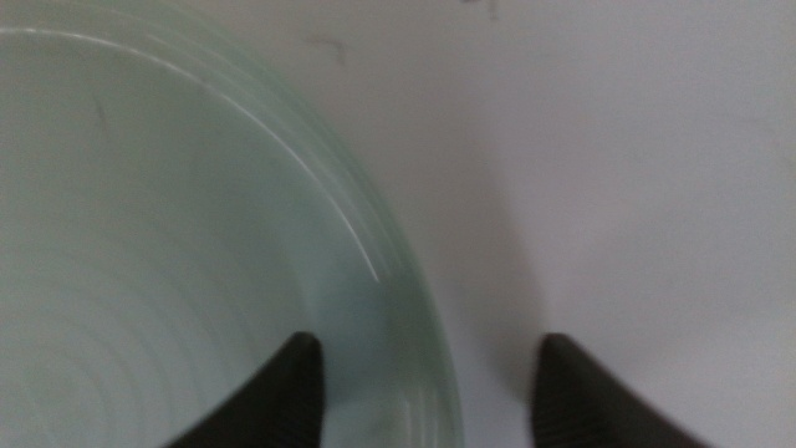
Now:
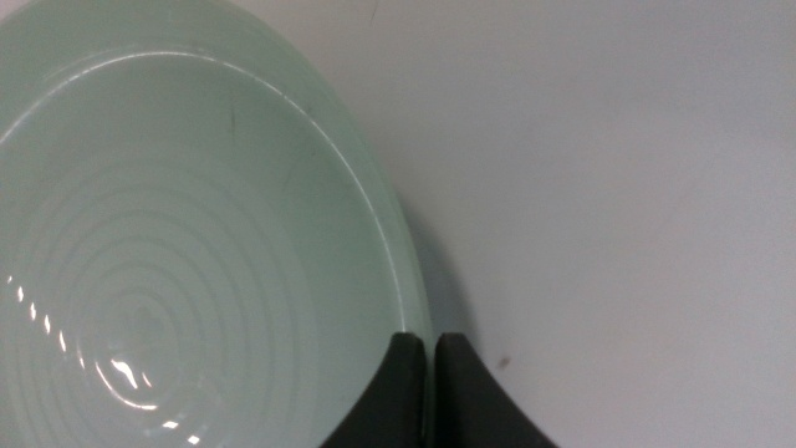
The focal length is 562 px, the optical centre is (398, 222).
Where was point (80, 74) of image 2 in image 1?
out of view
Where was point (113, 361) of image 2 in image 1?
out of view
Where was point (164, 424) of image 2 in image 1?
out of view
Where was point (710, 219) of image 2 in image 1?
out of view
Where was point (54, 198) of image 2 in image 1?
out of view
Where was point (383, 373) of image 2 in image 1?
on the gripper
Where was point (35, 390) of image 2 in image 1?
out of view
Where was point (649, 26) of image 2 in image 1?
out of view
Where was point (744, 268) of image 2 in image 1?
out of view
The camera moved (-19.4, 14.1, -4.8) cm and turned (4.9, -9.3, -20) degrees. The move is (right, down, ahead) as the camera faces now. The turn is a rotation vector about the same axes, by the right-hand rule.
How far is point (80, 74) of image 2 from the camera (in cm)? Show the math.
Same point in image 1: out of view, so can't triangulate
Estimated depth ≈ 17.4 cm
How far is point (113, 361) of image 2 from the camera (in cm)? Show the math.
Same point in image 1: out of view, so can't triangulate
Estimated depth ≈ 17.5 cm
